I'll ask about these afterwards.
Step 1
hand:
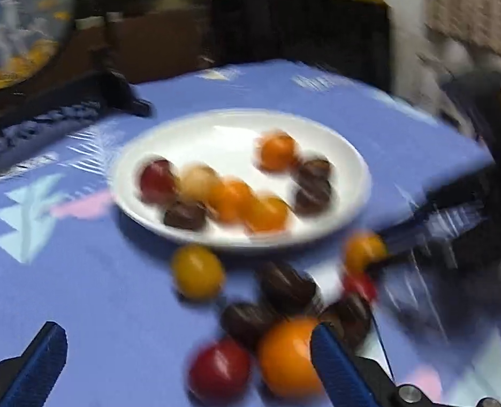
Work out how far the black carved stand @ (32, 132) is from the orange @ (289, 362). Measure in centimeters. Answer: 48.9cm
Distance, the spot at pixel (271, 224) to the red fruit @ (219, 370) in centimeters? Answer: 12.6cm
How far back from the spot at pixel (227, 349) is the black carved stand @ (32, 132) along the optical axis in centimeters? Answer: 26.2cm
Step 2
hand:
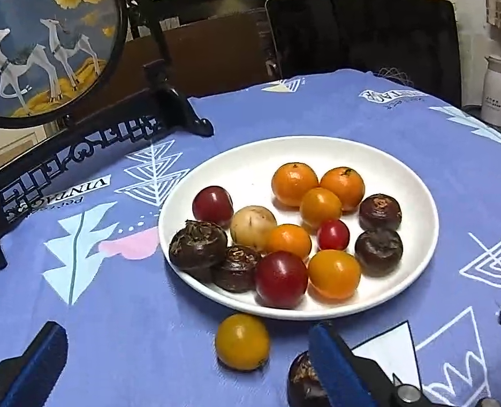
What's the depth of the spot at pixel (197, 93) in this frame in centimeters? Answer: 119.3cm
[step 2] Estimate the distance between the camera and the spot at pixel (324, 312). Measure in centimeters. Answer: 19.2cm
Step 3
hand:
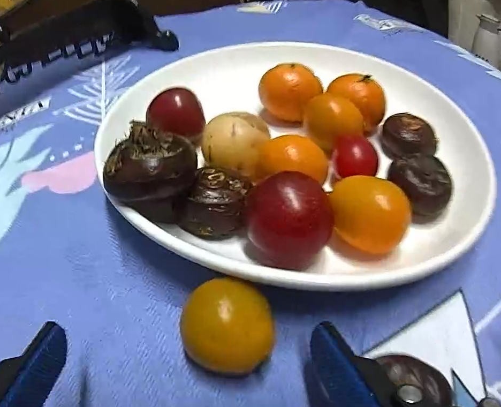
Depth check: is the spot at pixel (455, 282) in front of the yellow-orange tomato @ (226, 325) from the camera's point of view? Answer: No
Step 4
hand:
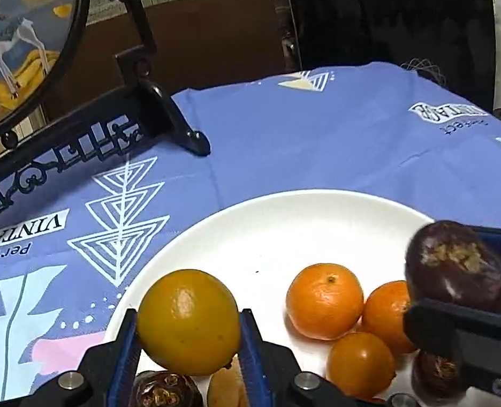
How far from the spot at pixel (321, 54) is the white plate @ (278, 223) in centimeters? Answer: 92.5cm
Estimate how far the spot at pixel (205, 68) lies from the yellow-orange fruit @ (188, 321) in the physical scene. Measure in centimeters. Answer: 104.3cm
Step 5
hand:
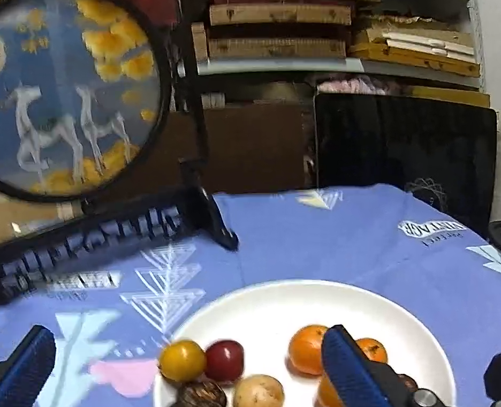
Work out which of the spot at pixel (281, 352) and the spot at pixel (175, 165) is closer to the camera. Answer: The spot at pixel (281, 352)
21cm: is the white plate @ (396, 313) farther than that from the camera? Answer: Yes
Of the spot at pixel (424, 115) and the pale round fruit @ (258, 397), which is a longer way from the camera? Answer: The spot at pixel (424, 115)
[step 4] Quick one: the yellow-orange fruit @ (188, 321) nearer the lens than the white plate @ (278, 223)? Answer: Yes
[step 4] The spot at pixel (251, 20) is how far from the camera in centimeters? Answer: 95.6cm
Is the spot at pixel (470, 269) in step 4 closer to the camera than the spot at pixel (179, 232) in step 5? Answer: Yes
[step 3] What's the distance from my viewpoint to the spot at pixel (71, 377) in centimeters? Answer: 11.5cm
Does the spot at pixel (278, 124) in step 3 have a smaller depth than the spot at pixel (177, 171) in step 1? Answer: Yes
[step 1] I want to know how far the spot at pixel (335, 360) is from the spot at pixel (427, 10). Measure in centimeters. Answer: 168.3cm
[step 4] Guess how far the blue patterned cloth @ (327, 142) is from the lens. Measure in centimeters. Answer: 36.8cm
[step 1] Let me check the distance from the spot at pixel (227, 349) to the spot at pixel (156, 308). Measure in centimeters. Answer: 8.2cm
